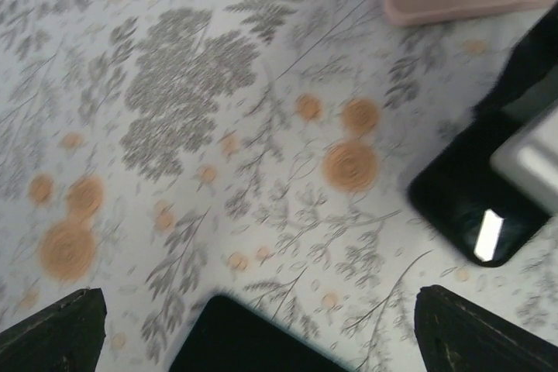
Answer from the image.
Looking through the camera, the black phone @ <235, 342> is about 21.7 cm away.
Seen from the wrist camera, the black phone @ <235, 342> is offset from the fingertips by 1.4 cm left.
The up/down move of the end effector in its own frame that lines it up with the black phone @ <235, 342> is 11.3 cm down.
